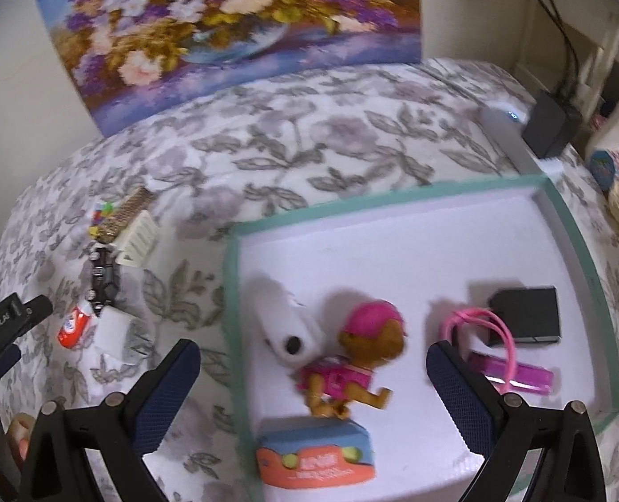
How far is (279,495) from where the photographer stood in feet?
0.42

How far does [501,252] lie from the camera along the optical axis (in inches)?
7.13

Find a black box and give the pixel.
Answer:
(548,127)

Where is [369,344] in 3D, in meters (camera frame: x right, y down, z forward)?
(0.032, 0.049, 0.136)

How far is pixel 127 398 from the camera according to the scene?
0.06m

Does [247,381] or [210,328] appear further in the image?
[210,328]

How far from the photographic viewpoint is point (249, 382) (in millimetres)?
166

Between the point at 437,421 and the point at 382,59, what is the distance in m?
0.44

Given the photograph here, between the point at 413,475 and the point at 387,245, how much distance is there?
168 millimetres

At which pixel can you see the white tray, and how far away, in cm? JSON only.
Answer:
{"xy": [462, 233], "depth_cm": 19.4}

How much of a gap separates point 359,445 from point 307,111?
322mm

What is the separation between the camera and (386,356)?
0.13 meters

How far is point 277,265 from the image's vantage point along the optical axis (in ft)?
0.67

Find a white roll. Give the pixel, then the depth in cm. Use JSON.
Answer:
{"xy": [288, 326], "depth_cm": 13.2}

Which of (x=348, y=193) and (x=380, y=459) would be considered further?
(x=348, y=193)

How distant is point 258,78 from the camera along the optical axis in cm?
35.2

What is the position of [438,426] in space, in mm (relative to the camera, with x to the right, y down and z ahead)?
(84, 113, 136)

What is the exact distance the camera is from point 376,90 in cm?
29.9

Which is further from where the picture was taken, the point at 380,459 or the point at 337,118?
the point at 337,118

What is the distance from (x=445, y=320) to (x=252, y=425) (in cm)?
14.6

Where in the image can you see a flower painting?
[226,16]

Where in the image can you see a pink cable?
(479, 326)

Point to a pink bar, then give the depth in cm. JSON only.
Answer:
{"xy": [519, 378], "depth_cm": 12.8}
